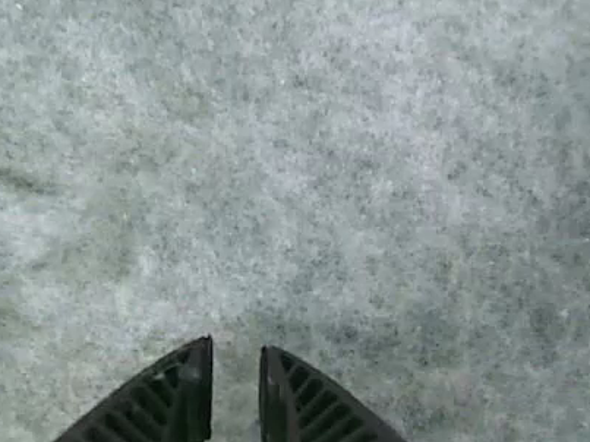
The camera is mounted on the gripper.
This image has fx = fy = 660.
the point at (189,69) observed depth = 148 mm
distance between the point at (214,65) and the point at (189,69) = 6 mm
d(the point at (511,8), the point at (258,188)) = 71 mm
